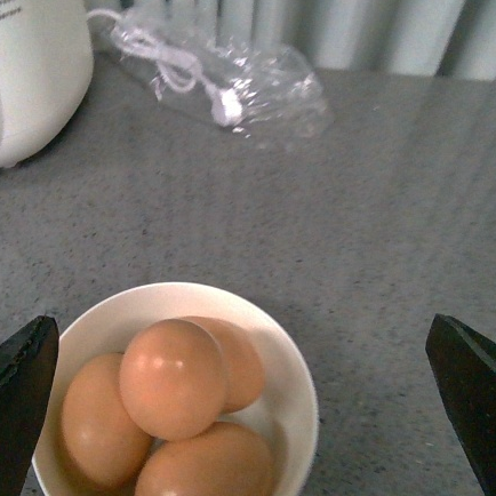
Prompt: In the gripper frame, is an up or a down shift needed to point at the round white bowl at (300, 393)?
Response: down

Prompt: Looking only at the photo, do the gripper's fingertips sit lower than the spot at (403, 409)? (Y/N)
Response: N

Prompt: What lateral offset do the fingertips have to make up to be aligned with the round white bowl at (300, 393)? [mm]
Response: 36 millimetres to the right

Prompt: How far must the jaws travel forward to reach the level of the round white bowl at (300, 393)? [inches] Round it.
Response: approx. 2 inches

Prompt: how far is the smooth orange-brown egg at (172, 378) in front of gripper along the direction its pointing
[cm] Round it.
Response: approx. 4 centimetres

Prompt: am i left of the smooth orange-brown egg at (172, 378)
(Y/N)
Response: N

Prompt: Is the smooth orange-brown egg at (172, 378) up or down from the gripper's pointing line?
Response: down

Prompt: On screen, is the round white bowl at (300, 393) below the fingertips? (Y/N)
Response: Y

